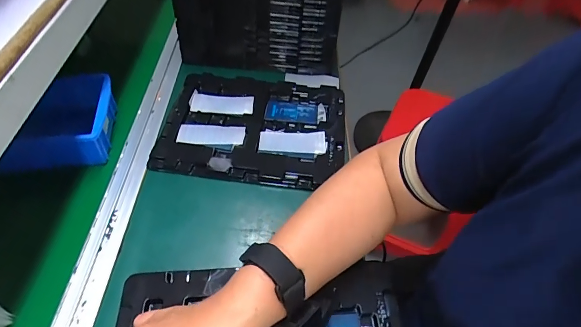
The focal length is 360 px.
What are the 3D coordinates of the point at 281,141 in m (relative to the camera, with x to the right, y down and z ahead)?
(-0.014, -0.034, 0.556)

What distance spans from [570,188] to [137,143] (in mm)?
513

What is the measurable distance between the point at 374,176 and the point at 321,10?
0.357 meters

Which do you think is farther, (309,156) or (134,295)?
(309,156)

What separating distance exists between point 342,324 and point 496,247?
0.587 feet

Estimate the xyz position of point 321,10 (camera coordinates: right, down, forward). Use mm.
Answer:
(51, -249, 595)

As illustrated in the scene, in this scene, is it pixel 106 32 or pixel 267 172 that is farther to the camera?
pixel 106 32

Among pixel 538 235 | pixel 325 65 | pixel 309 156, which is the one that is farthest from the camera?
pixel 325 65

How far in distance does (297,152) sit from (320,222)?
0.756 feet

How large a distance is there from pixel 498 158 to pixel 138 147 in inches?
18.28

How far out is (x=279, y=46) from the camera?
64.4cm

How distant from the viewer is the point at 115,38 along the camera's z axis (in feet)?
3.047

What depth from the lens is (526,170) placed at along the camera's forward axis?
23.7 centimetres

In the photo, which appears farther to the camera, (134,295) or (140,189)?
(140,189)

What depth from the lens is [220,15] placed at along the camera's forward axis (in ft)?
1.963

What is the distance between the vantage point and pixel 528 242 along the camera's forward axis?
0.227 m

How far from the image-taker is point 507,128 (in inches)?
10.21

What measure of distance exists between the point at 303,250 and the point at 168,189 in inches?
9.94

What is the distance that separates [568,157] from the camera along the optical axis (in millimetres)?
212

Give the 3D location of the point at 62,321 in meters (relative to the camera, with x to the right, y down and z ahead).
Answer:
(-0.244, 0.168, 0.389)

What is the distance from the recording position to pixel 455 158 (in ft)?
0.986

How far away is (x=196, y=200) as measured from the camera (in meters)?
0.488

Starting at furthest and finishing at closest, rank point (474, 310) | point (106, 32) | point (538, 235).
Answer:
point (106, 32) → point (474, 310) → point (538, 235)
